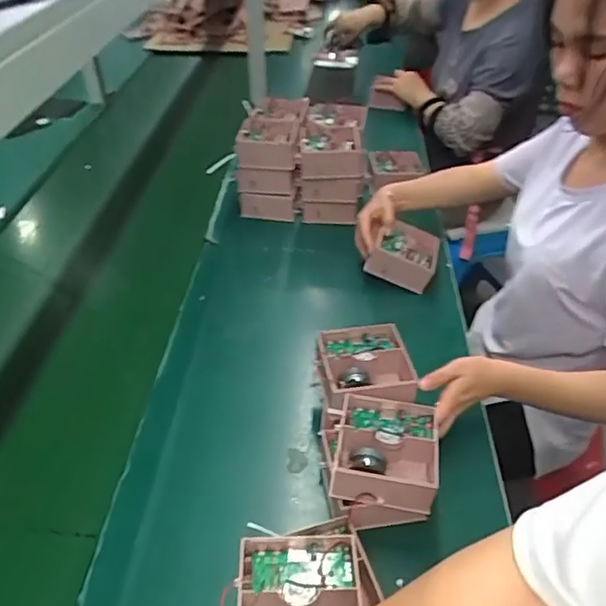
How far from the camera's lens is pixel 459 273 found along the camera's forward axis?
1476 millimetres

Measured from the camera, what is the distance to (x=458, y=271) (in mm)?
1473

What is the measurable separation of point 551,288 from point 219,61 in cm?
150.8

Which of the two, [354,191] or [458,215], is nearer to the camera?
[354,191]

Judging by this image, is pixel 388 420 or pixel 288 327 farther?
pixel 288 327

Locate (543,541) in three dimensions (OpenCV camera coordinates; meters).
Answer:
(0.129, 0.128, 0.285)

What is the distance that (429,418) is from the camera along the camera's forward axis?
576 mm

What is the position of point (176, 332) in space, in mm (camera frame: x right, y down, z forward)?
(-186, 44, 785)

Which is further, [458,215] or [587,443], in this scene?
[458,215]

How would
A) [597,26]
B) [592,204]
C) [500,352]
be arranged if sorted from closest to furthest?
1. [597,26]
2. [592,204]
3. [500,352]

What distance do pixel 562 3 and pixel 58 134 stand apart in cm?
126.3

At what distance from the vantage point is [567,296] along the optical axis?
0.714 meters

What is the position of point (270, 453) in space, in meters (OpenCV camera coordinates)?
(-0.046, 0.210, 0.739)

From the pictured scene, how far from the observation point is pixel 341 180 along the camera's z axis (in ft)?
3.148

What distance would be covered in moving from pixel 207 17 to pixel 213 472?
5.853 feet

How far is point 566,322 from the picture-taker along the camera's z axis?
0.746 m

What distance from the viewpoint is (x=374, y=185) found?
3.558ft

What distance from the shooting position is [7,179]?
1.352 metres

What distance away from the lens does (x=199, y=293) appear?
0.842m

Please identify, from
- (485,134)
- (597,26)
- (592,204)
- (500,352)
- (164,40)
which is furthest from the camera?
(164,40)

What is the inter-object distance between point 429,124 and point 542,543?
3.888 ft

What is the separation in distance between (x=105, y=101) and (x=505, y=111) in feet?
3.320

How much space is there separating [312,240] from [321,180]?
106mm
